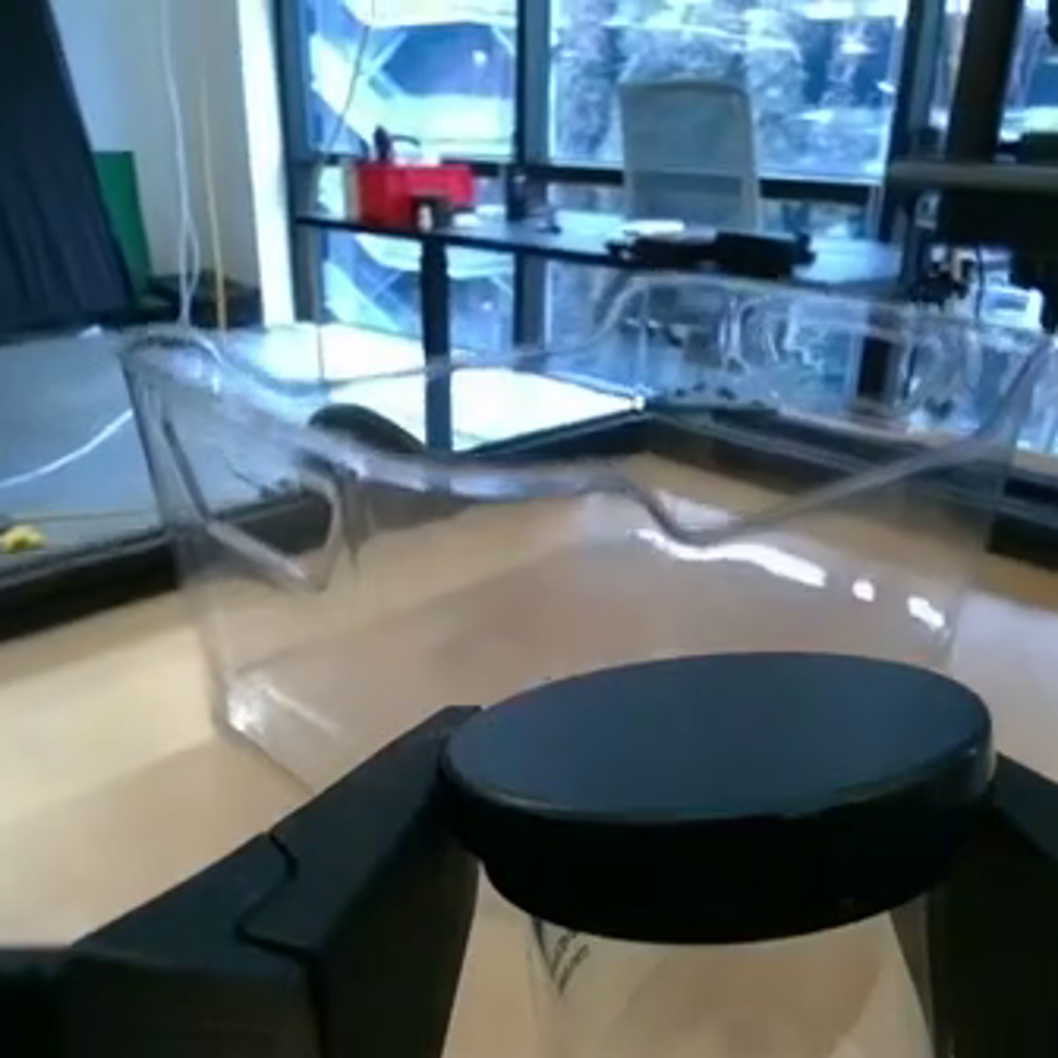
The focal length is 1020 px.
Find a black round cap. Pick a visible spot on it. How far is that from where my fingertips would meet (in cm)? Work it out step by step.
Where the fingertips would meet: at (680, 756), depth ≈ 11.0 cm
Black round cap: at (725, 798), depth ≈ 7.4 cm
Ahead = object depth - fingertip depth = 7.4 - 11.0 = -3.6 cm
Right of the fingertips ≈ 0.0 cm
Down from the fingertips ≈ -0.3 cm
Total distance = sqrt(ahead^2 + right^2 + down^2) = sqrt((-3.6)^2 + 0.0^2 + (-0.3)^2) = 3.6 cm
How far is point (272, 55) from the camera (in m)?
4.66
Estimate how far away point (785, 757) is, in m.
0.08
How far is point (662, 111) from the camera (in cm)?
276.7
